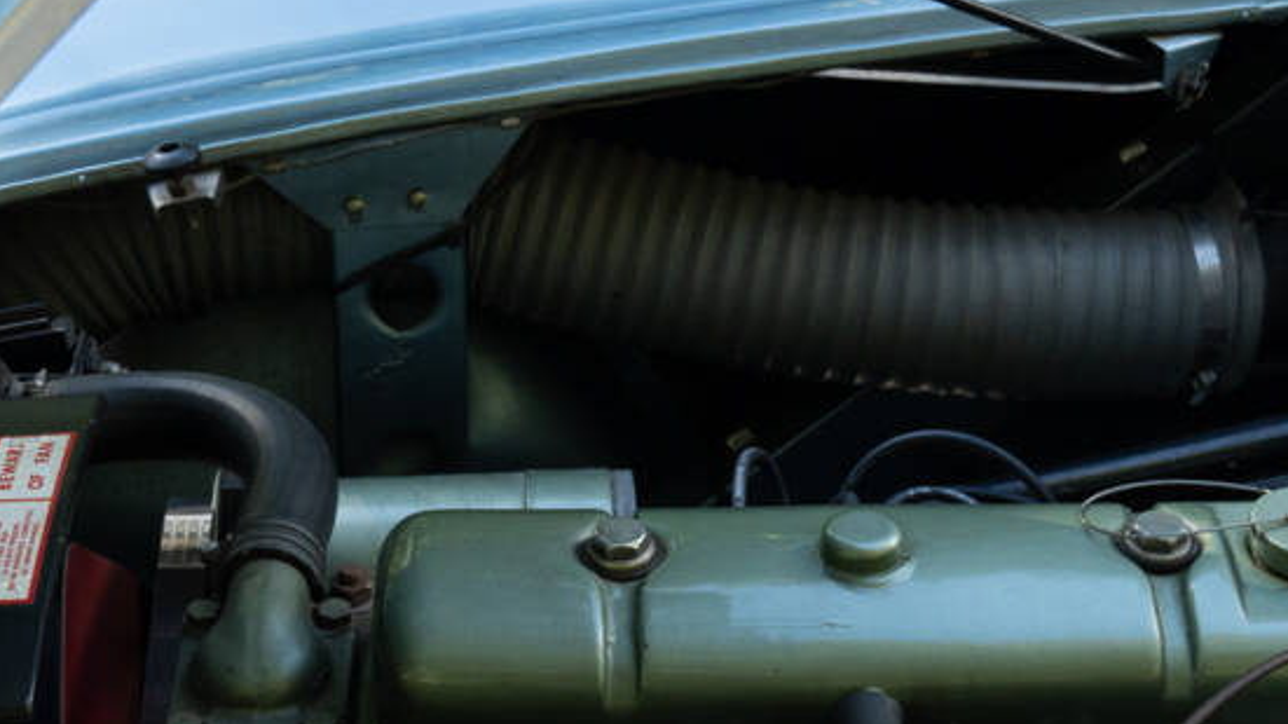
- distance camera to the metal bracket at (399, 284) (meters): 2.07
